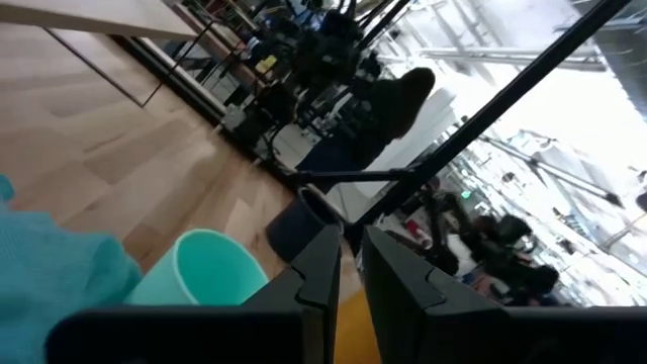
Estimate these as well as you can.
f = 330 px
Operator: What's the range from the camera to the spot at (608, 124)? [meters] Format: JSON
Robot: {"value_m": 3.178}
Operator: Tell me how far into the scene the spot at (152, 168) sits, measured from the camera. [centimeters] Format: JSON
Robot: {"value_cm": 42.7}
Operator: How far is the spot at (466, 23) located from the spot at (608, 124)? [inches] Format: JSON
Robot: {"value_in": 74.6}
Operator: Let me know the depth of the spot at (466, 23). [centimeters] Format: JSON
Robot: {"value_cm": 395.0}
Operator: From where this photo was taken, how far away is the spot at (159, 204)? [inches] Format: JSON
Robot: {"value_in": 15.2}
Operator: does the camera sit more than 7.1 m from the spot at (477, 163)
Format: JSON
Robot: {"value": false}
